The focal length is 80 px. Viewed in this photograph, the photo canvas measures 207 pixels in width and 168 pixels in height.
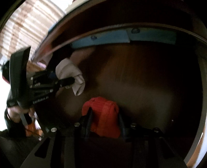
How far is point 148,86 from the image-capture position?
0.130 m

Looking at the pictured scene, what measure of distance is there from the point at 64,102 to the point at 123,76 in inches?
7.55

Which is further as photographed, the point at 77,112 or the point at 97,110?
the point at 77,112

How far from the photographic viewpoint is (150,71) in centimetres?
13.3

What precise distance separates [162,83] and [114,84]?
0.096 m

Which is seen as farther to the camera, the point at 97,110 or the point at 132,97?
the point at 132,97

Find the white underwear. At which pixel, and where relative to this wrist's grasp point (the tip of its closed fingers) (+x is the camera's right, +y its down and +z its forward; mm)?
[69, 73], offset (-81, -72, 42)

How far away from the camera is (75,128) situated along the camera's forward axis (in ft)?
0.240

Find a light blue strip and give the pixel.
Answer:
(110,37)

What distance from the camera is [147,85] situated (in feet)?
0.429

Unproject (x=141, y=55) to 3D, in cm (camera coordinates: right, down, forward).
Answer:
(8.2, -7.3, 14.9)

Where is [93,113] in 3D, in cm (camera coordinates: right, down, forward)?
(-1.6, 3.7, 11.4)

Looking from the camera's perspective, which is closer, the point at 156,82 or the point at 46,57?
the point at 156,82

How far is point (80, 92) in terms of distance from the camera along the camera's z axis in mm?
194

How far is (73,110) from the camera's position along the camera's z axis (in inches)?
7.87

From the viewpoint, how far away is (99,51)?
0.214 metres

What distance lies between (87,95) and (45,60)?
1.463 ft

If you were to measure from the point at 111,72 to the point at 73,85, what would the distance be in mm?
96

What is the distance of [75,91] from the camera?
19.0cm
